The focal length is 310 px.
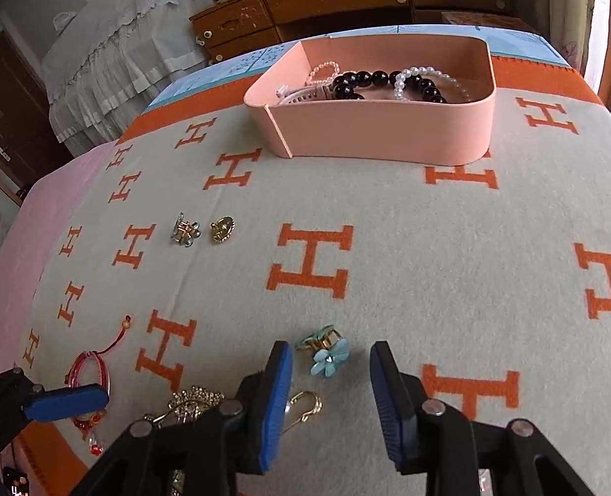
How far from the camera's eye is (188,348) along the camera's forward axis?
16.5 centimetres

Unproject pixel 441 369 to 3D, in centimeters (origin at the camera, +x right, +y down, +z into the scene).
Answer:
(5.9, 5.3, 11.5)

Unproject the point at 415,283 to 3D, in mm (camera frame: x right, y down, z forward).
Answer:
(53, 17, 141)

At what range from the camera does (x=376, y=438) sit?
108 millimetres

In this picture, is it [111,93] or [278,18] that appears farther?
[111,93]

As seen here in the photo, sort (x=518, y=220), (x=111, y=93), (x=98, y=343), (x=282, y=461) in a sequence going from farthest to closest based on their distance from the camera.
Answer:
(x=111, y=93)
(x=98, y=343)
(x=518, y=220)
(x=282, y=461)

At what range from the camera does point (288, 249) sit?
0.584 feet

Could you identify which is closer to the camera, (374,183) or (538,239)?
(538,239)

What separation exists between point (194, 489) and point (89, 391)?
14.2 centimetres

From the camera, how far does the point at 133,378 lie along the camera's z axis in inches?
6.58

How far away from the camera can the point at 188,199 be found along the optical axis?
0.801ft

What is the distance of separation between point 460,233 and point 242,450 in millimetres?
142

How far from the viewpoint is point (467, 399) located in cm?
10.4

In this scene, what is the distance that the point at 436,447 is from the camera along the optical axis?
0.193 feet

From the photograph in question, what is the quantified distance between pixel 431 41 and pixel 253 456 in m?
0.298

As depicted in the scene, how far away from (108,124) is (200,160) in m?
1.662

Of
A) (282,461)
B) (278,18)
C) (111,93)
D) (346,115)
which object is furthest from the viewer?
(111,93)

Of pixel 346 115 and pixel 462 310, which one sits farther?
pixel 346 115

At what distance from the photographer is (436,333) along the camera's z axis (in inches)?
4.90

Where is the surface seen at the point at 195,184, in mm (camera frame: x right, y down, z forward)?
(-97, -56, 252)

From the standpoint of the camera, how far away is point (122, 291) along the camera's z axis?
0.215 meters

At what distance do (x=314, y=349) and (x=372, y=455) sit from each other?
2.17 inches

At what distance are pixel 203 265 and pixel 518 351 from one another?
18.9cm
